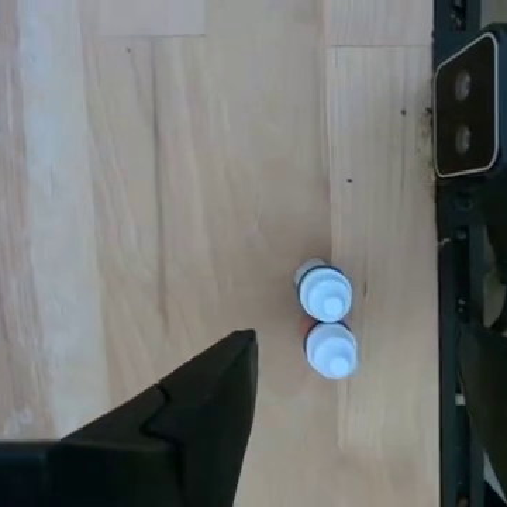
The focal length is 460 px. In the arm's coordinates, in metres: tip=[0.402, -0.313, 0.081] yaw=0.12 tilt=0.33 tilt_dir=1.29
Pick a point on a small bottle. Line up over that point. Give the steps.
Small bottle: pixel (323, 282)
Going straight down, the gripper lands at: (330, 315)
Offset right in the picture ≈ -0.002 m
Offset up in the picture ≈ 0.009 m
Picture right, in the arm's axes = (cos(yaw), sin(yaw)) = (cos(0.12), sin(0.12)) = (0.993, 0.120)
Picture up, in the arm's axes = (-sin(yaw), cos(yaw)) = (-0.120, 0.993)
Move = offset right * picture right + offset up * picture up = -0.002 * (0.993, 0.120) + 0.009 * (-0.120, 0.993) = (-0.003, 0.009) m
Target = tip + move = (0.402, -0.313) + (-0.003, 0.009) = (0.399, -0.304) m
Distance to move = sqrt((-0.003)^2 + 0.009^2) = 0.009 m
Lined up before moving (within 0.02 m)? 0.009 < 0.02, so yes
